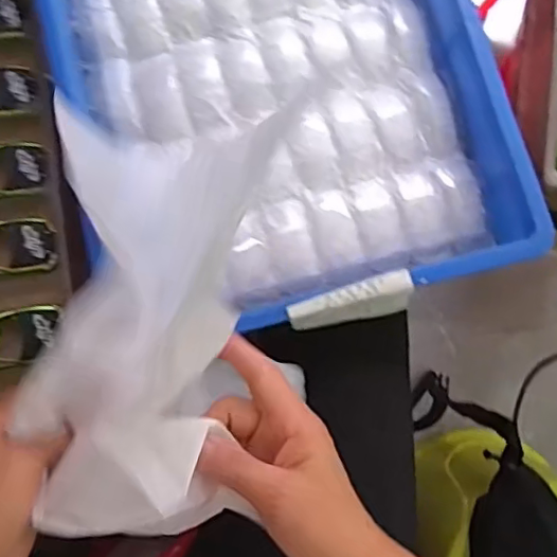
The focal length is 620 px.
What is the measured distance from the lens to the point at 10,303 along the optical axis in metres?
0.569

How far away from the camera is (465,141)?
56.8 cm

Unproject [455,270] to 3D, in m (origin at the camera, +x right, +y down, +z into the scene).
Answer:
(0.141, -0.007, 0.495)

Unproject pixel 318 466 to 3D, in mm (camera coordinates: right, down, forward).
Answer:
(22, 105, 356)

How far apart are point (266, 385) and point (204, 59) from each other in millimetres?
337

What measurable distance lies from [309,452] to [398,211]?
0.261 m

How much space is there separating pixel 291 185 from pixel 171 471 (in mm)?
288

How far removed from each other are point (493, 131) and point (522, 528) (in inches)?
17.97

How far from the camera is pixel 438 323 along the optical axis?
1.033 metres

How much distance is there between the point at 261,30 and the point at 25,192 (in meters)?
0.266

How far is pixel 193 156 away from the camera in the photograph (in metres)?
0.543

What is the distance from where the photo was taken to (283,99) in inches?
21.83

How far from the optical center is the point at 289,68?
1.838ft

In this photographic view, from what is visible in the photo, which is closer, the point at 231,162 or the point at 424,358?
the point at 231,162

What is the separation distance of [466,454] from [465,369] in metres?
0.169

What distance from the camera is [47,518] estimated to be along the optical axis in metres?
0.359

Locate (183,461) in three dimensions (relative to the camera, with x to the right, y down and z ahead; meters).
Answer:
(-0.051, 0.097, 0.339)

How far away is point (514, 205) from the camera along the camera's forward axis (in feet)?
1.739

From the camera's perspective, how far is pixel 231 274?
53.1cm
